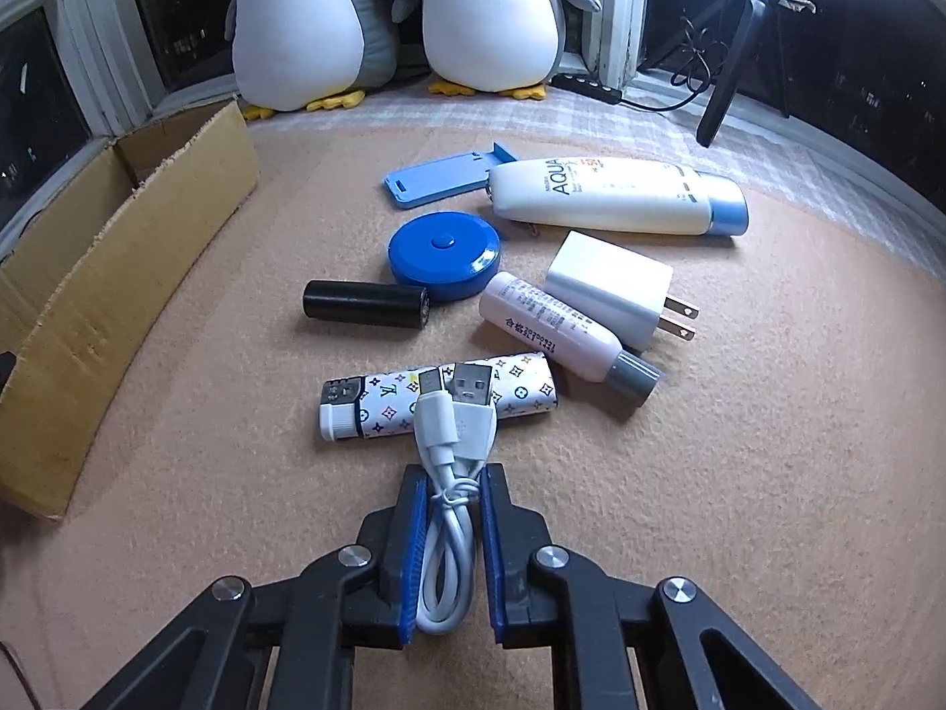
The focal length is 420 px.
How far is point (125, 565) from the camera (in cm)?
11.4
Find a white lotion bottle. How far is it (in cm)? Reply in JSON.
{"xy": [631, 195], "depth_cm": 17.4}
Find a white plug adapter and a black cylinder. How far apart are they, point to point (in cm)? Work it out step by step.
White plug adapter: at (609, 283), depth ≈ 14.5 cm
Black cylinder: at (333, 301), depth ≈ 16.1 cm
Offset across the image ≈ 10.6 cm
Depth offset = 16.1 - 14.5 = 1.6 cm
Straight-line distance = √(offset across the image² + depth offset²) = √(10.6² + 1.6²) = 10.7 cm
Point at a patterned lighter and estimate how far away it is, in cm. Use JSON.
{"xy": [374, 405], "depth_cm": 13.7}
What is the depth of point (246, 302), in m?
0.18
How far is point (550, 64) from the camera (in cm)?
27.6
